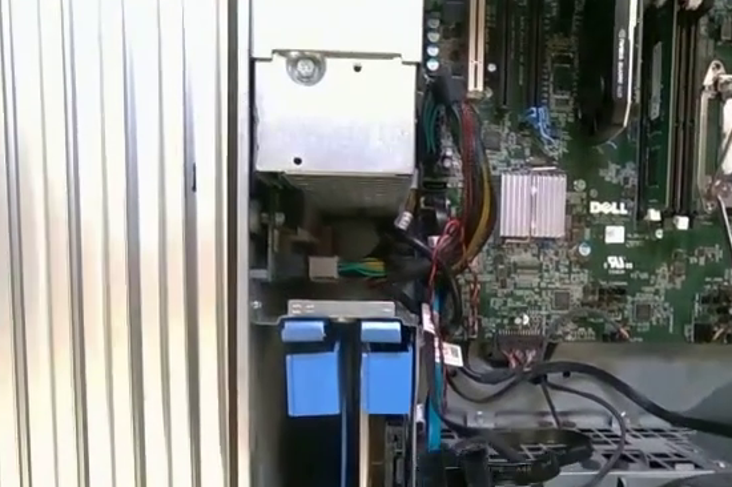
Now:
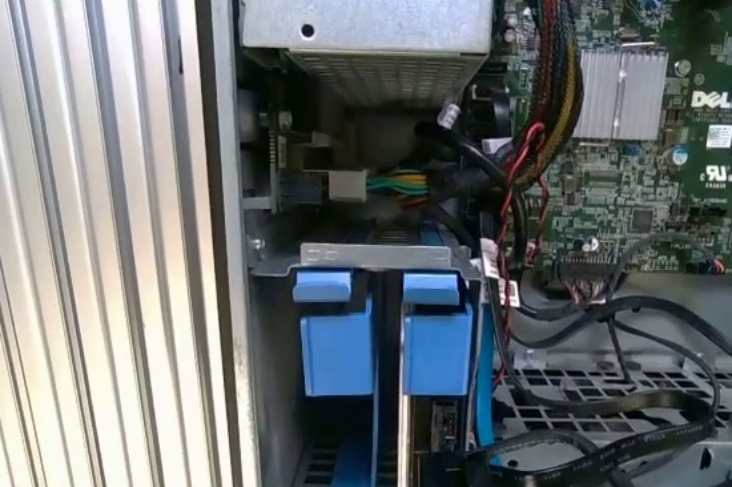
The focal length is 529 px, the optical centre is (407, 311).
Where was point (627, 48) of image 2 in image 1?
[536, 171]
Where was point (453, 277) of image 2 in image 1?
[397, 324]
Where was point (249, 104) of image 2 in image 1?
[255, 208]
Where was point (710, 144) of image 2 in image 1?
[608, 240]
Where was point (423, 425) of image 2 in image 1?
[379, 442]
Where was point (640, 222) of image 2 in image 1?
[561, 301]
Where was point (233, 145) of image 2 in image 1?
[246, 234]
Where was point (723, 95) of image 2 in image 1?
[613, 204]
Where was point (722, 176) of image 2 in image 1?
[620, 264]
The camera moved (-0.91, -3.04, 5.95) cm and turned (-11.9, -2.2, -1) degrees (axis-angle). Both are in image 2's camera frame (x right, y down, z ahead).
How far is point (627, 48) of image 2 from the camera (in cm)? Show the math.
Same point in image 1: (536, 171)
Lens distortion: small
Without the rotation = (536, 171) rotated by (11.9, 2.2, 1) degrees = (573, 45)
Shift in x = 573 - 627 = -54 px
Pixels from centre = 573 - 407 = 166 px
Depth = (focal length · move right - pixels from centre · move ahead) / shift = (529 · (-0.91) - 166 · 5.95) / (-54) = (-481.39 - 987.7) / (-54) = -1469.09 / (-54) = 27.2 cm
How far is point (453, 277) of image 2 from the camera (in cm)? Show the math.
Same point in image 1: (397, 324)
Lens distortion: small
Without the rotation = (397, 324) rotated by (11.9, 2.2, 1) degrees = (418, 213)
Shift in y = 213 - 277 = -64 px
Pixels from centre = 213 - 311 = -98 px
Depth = (focal length · move down - pixels from centre · move ahead) / shift = (529 · (-3.04) - (-98) · 5.95) / (-64) = (-1608.16 - (-583.1)) / (-64) = -1025.06 / (-64) = 16.0 cm
